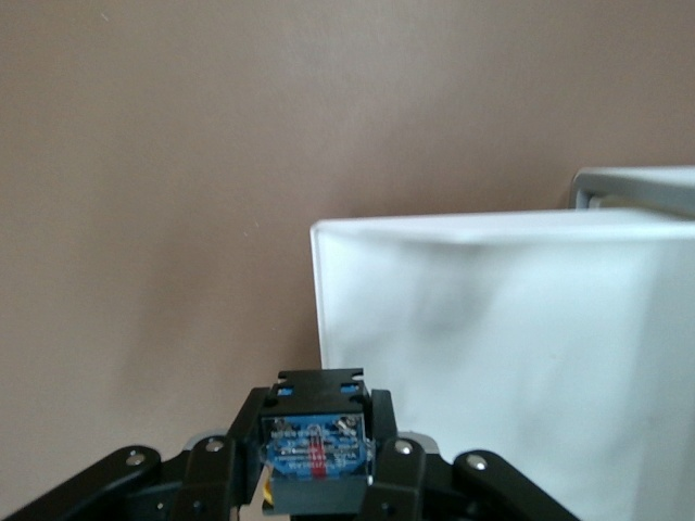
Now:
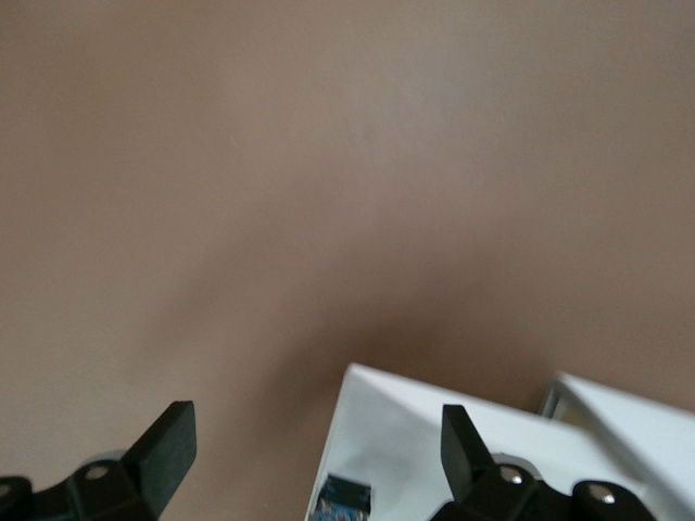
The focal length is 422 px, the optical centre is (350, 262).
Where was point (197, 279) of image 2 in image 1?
[138, 208]
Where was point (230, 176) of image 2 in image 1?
[127, 73]
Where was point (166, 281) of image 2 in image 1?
[108, 222]
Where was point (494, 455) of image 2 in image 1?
on the gripper
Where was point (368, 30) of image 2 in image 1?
out of view
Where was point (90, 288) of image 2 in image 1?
[35, 256]
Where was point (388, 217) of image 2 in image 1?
[321, 57]
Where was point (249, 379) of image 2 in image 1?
[234, 300]
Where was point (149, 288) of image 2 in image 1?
[93, 235]
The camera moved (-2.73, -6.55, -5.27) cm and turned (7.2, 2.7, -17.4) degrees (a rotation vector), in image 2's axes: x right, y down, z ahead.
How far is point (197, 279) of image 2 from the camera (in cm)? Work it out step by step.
Same point in image 1: (138, 208)
Lens distortion: small
Corrected for the turn = (138, 208) rotated by (-7.2, -2.7, 17.4) degrees = (135, 196)
Parallax in y = 196 − 279 = -83 px
Pixels from centre = 196 − 262 = -66 px
Depth = (focal length × move down − pixels from centre × move ahead) ÷ parallax = (422 × (-6.55) − (-66) × (-5.27)) ÷ (-83) = (-2764.1 − 347.82) ÷ (-83) = -3111.92 ÷ (-83) = 37.5 cm
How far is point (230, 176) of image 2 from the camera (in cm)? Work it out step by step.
Same point in image 1: (127, 73)
Lens distortion: small
Corrected for the turn = (127, 73) rotated by (-7.2, -2.7, 17.4) degrees = (172, 72)
Parallax in y = 72 − 176 = -104 px
Pixels from centre = 72 − 262 = -190 px
Depth = (focal length × move down − pixels from centre × move ahead) ÷ parallax = (422 × (-6.55) − (-190) × (-5.27)) ÷ (-104) = (-2764.1 − 1001.3) ÷ (-104) = -3765.4 ÷ (-104) = 36.2 cm
